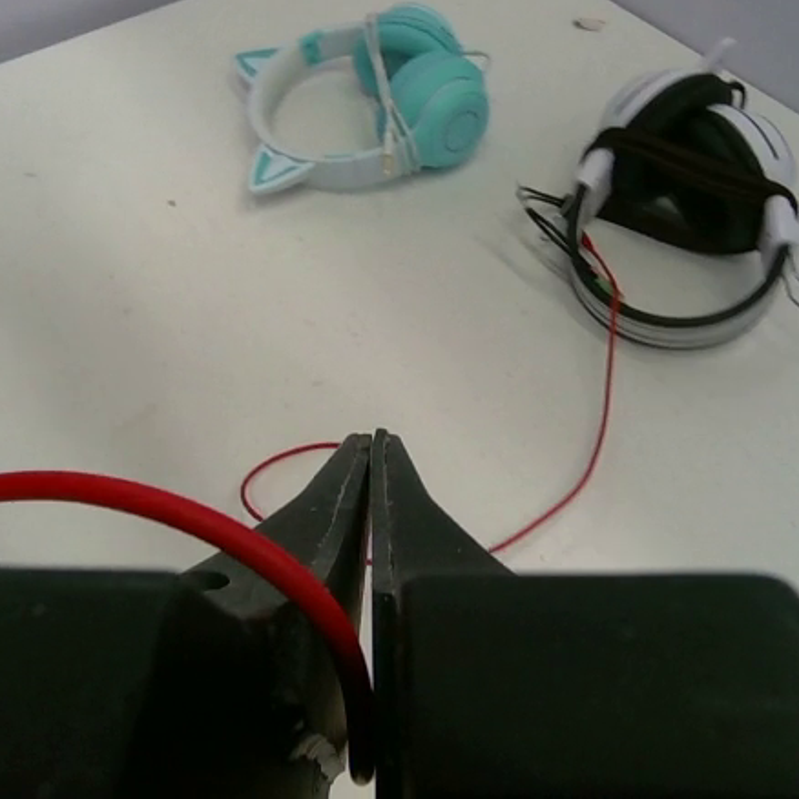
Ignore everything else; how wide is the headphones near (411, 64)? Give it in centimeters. Around 17.9 cm, I'd say.
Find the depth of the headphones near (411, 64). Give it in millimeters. The headphones near (411, 64) sits about 515 mm away.
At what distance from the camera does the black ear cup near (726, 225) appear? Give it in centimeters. 48.6 cm or so.
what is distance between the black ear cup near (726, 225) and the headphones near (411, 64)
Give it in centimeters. That's roughly 24.9 cm.
